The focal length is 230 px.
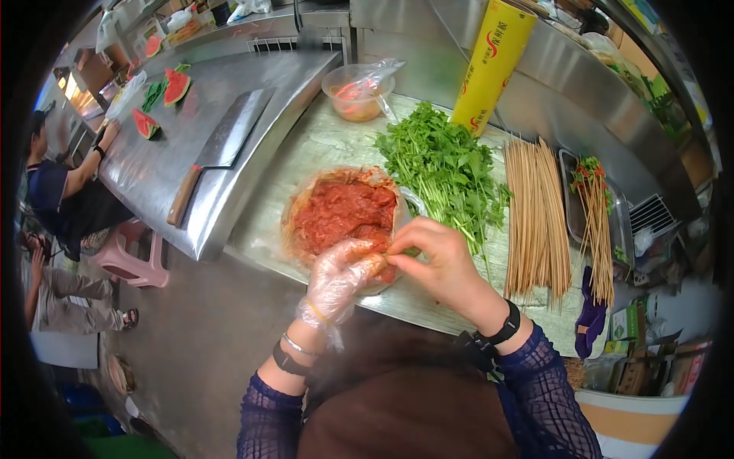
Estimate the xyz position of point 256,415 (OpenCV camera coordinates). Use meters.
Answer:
(-0.162, 0.258, 0.222)

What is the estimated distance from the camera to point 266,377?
252 millimetres

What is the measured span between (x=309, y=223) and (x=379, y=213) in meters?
0.115

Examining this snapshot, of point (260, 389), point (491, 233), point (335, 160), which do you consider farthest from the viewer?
point (335, 160)

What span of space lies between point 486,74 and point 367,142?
306mm

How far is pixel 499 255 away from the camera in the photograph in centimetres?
42.3

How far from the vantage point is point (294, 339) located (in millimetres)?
263

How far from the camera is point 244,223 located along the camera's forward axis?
439 mm

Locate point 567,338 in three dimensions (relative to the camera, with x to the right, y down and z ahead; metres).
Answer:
(0.456, 0.248, 0.356)

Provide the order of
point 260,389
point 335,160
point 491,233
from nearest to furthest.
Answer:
point 260,389 → point 491,233 → point 335,160

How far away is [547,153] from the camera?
0.480 meters

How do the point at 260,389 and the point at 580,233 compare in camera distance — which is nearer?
the point at 260,389

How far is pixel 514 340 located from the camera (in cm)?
23.8

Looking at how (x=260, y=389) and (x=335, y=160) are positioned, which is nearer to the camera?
(x=260, y=389)

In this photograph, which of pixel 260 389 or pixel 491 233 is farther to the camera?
pixel 491 233

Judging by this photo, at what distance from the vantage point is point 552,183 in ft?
1.486

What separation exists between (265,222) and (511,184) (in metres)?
0.550

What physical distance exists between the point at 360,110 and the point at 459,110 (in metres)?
0.234

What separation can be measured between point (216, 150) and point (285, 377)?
1.316 feet

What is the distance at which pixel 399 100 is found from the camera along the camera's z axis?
55.7cm

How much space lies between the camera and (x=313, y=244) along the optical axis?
1.209 ft

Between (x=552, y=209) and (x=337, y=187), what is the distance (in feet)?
1.614

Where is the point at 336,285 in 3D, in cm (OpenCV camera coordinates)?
(-4.2, 6.4, 27.4)
